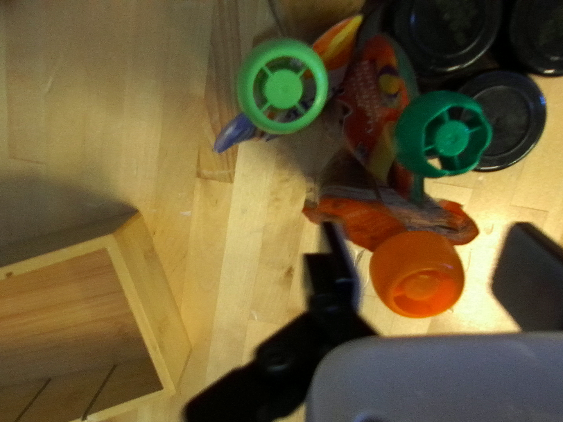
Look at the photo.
- camera proximity the surface at column 290, row 92 vs the surface at column 485, row 274: the surface at column 290, row 92
- depth to the surface at column 11, row 220: 30.8 centimeters
- distance the surface at column 11, row 220 to the surface at column 214, row 358: 19.7 centimeters
- distance from camera to the surface at column 202, row 205: 30.4 centimeters
